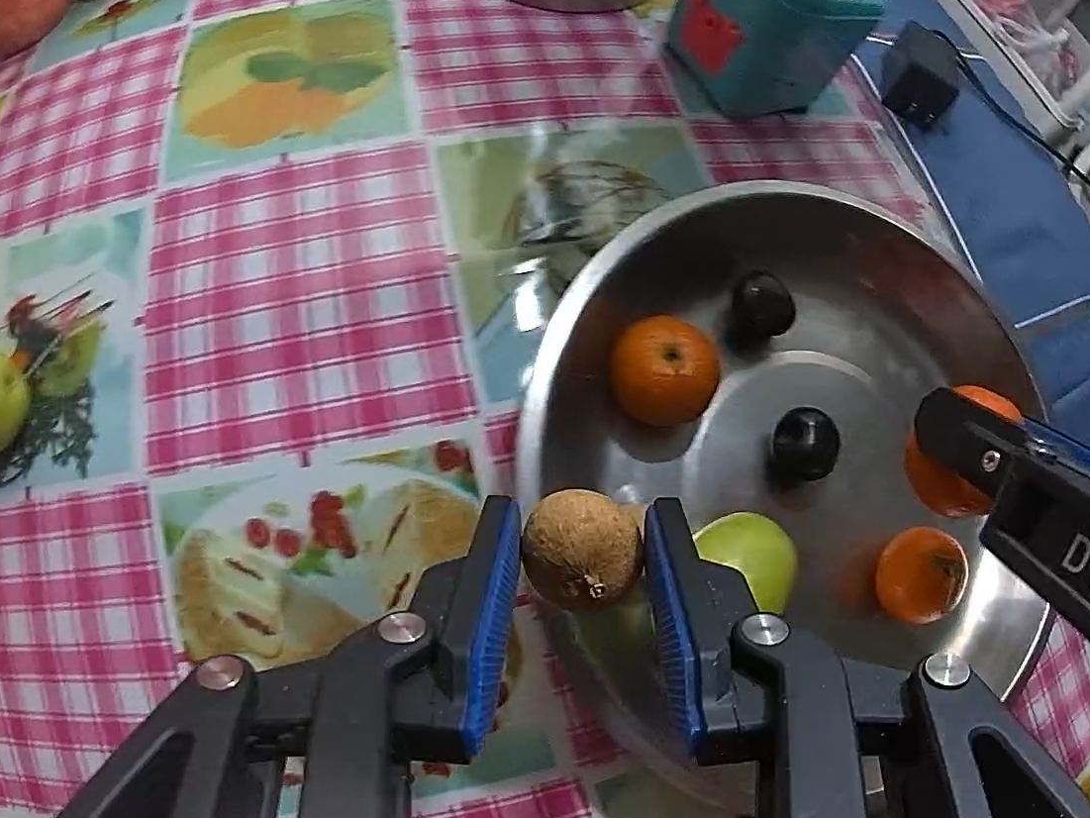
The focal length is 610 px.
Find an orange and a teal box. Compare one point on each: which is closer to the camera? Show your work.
Orange: at (665, 363), depth ≈ 19.0 cm
Teal box: at (764, 24), depth ≈ 22.4 cm
Depths: 19.0 < 22.4
Closer to the camera: orange
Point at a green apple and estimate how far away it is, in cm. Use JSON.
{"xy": [748, 543], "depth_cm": 16.8}
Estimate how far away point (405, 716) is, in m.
0.06
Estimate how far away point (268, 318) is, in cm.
20.0
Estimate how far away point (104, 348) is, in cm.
18.2
